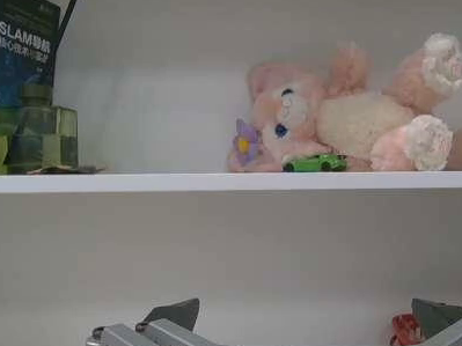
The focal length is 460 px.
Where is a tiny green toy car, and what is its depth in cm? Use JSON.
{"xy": [317, 162], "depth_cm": 55.5}
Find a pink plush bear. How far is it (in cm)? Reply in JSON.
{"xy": [351, 116], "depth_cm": 60.8}
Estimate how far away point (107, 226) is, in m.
0.711
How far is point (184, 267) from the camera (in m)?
0.723
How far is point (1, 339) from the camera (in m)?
0.711
